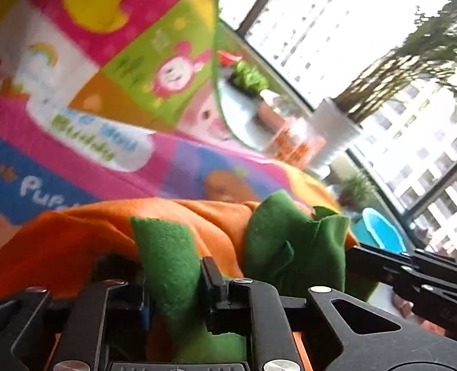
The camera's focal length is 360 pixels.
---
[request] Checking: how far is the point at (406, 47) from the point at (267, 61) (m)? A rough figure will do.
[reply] 1.2 m
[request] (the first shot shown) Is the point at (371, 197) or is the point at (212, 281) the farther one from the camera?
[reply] The point at (371, 197)
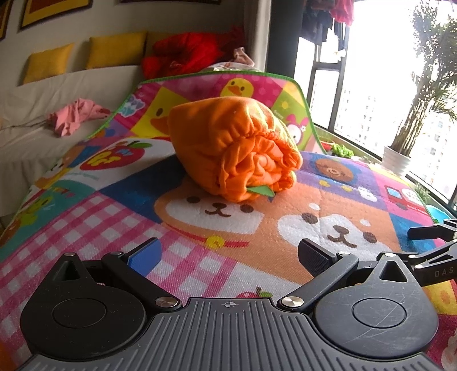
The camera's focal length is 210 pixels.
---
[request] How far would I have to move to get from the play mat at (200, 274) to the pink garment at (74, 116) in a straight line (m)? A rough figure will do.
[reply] 1.0 m
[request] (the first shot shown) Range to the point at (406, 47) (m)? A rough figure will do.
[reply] 1.7 m
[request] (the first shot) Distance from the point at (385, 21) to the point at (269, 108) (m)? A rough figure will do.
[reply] 1.1 m
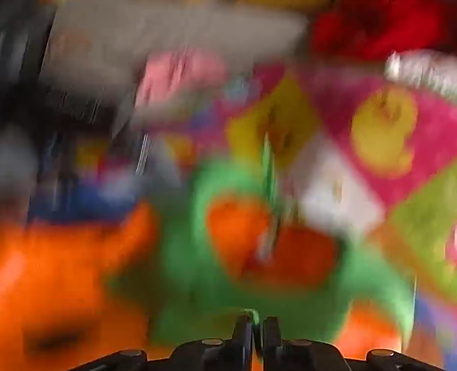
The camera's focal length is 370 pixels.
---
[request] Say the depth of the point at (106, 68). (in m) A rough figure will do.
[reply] 1.4 m
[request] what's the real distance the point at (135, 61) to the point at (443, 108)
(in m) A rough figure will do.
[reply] 1.3 m
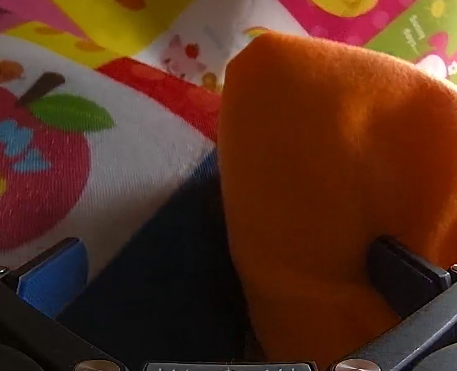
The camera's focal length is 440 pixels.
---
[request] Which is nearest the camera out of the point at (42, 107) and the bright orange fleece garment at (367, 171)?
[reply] The bright orange fleece garment at (367, 171)
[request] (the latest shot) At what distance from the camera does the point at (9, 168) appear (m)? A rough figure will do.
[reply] 0.2 m
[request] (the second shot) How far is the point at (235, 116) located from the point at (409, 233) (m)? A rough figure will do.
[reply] 0.3 m
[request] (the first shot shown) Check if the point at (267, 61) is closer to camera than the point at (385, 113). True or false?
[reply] False
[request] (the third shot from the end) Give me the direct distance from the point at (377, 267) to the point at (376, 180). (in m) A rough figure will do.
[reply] 0.4 m
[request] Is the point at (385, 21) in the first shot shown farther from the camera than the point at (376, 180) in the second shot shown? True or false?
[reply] True
